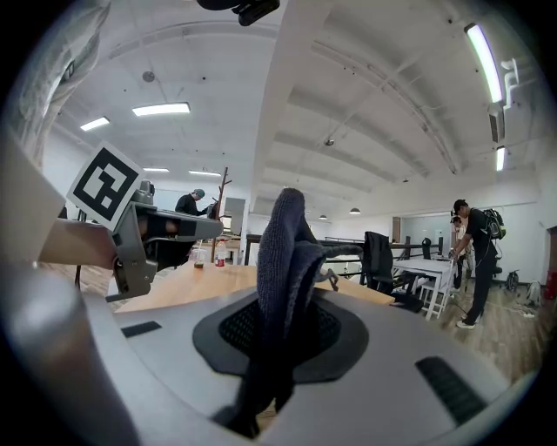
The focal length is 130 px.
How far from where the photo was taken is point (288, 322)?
0.071 metres

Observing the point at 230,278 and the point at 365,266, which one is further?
the point at 365,266

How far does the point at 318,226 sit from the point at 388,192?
3.714 m

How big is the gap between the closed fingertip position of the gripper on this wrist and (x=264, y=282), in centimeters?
3.4

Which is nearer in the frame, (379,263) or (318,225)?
(379,263)

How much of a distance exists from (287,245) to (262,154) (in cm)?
203.1

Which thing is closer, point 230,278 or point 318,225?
point 230,278

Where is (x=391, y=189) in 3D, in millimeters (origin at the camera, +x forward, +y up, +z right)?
(4618, 1397, 4722)

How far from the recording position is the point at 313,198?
658.1cm

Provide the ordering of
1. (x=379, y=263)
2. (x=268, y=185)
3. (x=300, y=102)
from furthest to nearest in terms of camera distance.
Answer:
1. (x=268, y=185)
2. (x=300, y=102)
3. (x=379, y=263)

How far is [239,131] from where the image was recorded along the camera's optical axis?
9.906ft

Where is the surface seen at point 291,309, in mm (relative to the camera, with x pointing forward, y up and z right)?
(73, -54, 7)

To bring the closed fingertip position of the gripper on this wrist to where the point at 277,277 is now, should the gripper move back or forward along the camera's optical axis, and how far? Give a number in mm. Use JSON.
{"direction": "back", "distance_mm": 31}

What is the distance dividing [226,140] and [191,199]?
2223 mm

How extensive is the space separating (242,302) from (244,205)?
5882 mm

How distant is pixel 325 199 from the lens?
6.585m

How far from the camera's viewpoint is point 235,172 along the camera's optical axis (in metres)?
5.139

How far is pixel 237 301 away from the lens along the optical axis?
0.242 feet

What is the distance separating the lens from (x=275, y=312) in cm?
7.2

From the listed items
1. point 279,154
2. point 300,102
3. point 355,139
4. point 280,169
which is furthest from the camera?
point 280,169

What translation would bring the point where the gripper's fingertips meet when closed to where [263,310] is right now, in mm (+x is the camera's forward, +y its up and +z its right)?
(-33, -3, -4)

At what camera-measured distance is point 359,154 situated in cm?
348.4

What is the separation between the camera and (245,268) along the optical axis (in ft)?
3.193

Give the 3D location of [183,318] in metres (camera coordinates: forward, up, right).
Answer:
(0.049, -0.050, -0.050)

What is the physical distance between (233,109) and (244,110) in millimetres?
258

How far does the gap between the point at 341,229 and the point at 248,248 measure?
19.683 feet

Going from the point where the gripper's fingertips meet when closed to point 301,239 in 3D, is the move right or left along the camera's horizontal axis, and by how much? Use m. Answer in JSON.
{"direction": "right", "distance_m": 0.023}
